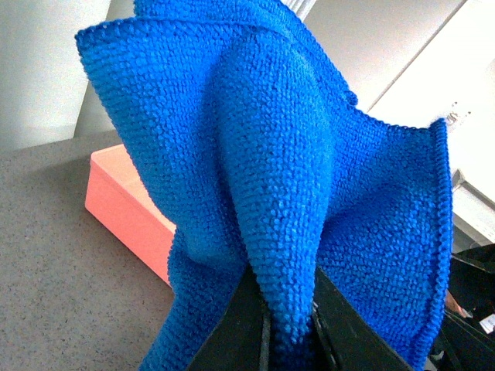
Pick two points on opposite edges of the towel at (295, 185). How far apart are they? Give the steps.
True size ≈ 9.8 cm
Endpoints: (145, 185), (450, 185)
Size in pixels = 450 - 145 = 305 px
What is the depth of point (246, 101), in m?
0.086
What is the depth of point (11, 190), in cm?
41.5
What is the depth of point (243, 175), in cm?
8.0
